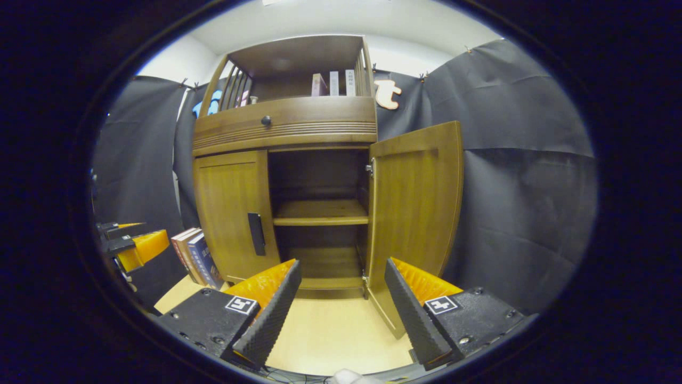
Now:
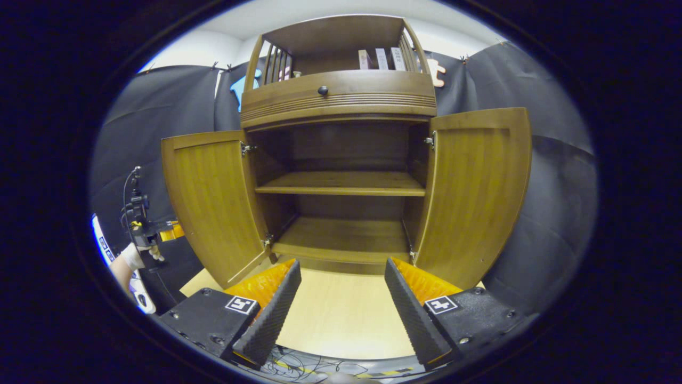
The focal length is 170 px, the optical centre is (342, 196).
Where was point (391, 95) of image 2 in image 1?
[332, 123]
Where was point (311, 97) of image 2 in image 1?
[256, 127]
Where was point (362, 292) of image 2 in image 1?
[323, 317]
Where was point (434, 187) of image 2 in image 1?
[375, 214]
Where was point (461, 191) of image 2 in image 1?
[399, 217]
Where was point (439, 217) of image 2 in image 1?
[382, 243]
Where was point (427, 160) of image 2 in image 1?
[368, 188]
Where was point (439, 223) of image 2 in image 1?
[383, 249]
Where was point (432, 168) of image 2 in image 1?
[372, 196]
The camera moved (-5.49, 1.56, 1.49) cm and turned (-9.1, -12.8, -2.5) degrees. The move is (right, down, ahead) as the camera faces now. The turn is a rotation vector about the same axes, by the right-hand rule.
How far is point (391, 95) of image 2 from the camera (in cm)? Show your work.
Same point in image 1: (332, 123)
Lens distortion: too large to triangulate
Depth: about 34.4 cm
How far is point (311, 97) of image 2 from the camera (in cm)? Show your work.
Same point in image 1: (256, 127)
Lens distortion: too large to triangulate
Depth: about 37.5 cm
